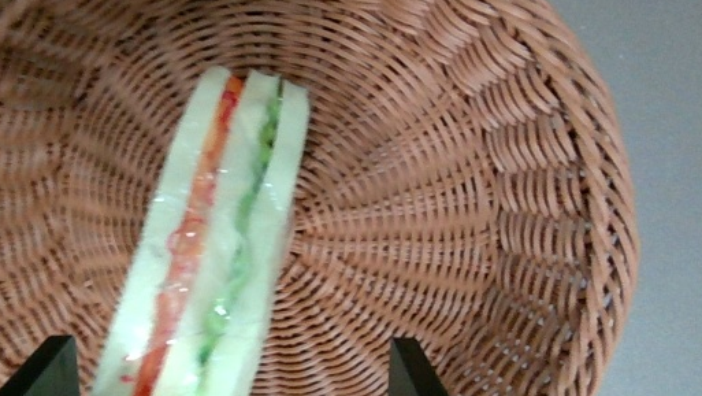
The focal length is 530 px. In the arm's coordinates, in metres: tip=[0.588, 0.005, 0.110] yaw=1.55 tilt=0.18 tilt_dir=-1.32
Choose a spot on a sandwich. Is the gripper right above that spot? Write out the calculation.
Sandwich: at (210, 280)
Going straight down, the gripper lands at: (247, 323)
Gap right in the picture ≈ -0.013 m
Gap up in the picture ≈ 0.014 m
Picture right, in the arm's axes = (cos(yaw), sin(yaw)) = (cos(1.55), sin(1.55)) = (0.021, 1.000)
Picture up, in the arm's axes = (-sin(yaw), cos(yaw)) = (-1.000, 0.021)
Move = gap right × picture right + gap up × picture up = -0.013 × (0.021, 1.000) + 0.014 × (-1.000, 0.021) = (-0.014, -0.013) m
New position = tip + move = (0.588, 0.005) + (-0.014, -0.013) = (0.574, -0.008) m
Distance to move = √((-0.014)² + (-0.013)²) = 0.019 m
Lined up (within 0.02 m)? 0.019 < 0.02, so yes
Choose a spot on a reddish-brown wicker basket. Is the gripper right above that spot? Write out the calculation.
Reddish-brown wicker basket: at (481, 181)
Going straight down, the gripper lands at: (247, 323)
Gap right in the picture ≈ 0.087 m
Gap up in the picture ≈ 0.032 m
Picture right, in the arm's axes = (cos(yaw), sin(yaw)) = (cos(1.55), sin(1.55)) = (0.021, 1.000)
Picture up, in the arm's axes = (-sin(yaw), cos(yaw)) = (-1.000, 0.021)
Move = gap right × picture right + gap up × picture up = 0.087 × (0.021, 1.000) + 0.032 × (-1.000, 0.021) = (-0.030, 0.088) m
New position = tip + move = (0.588, 0.005) + (-0.030, 0.088) = (0.558, 0.093) m
Distance to move = √((-0.030)² + 0.088²) = 0.093 m
Lined up (within 0.02 m)? 0.093 ≥ 0.02, so no
